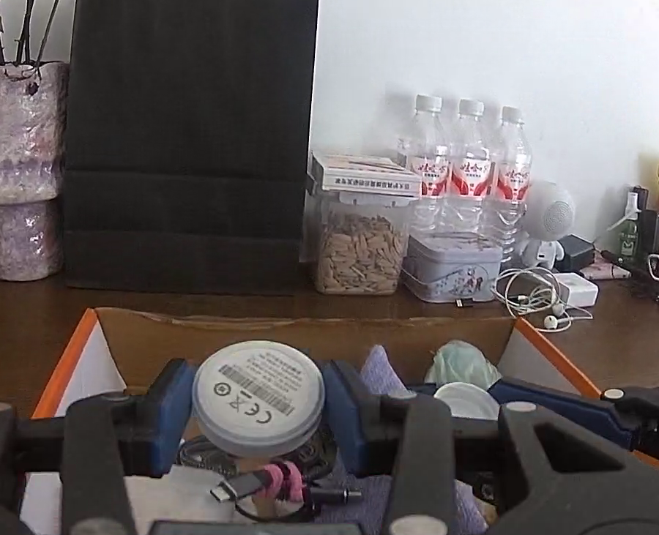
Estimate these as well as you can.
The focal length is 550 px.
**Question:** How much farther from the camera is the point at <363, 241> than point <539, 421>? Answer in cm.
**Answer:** 49.8

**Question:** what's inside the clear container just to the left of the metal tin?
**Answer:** sunflower seeds, by the look of it

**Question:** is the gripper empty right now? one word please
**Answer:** no

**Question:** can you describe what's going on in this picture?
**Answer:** a gripper with dark blue pads is holding a round white object with a label over an open box of cables and cloth. behind it, a brown table against a white wall holds a big black bag, a clear container, a tin, some plastic bottles and a few small electronics.

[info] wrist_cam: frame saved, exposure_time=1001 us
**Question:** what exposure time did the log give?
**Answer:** 1001 us

